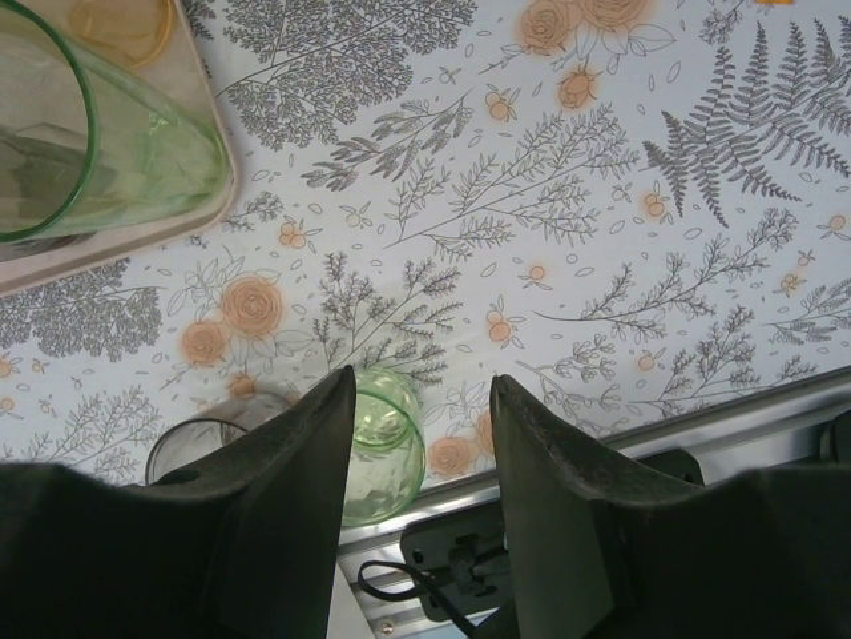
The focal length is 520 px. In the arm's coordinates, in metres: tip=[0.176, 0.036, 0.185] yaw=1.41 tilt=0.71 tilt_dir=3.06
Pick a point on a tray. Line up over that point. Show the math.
Tray: at (176, 72)
Where the gripper would land: (447, 301)
Offset right in the image ~ -0.159 m
Offset up in the image ~ 0.135 m
Image right, in the arm's axes = (cos(yaw), sin(yaw)) = (cos(1.41), sin(1.41)) = (0.160, 0.987)
Image up, in the arm's axes = (-sin(yaw), cos(yaw)) = (-0.987, 0.160)
Move = offset right * image right + offset up * image up = -0.159 * (0.160, 0.987) + 0.135 * (-0.987, 0.160) = (-0.159, -0.135) m
Goal = tip + move = (0.176, 0.036) + (-0.159, -0.135) = (0.017, -0.099) m
Length of the move = sqrt((-0.159)**2 + (-0.135)**2) = 0.209 m
Lined up already (within 0.02 m)? 0.209 >= 0.02, so no
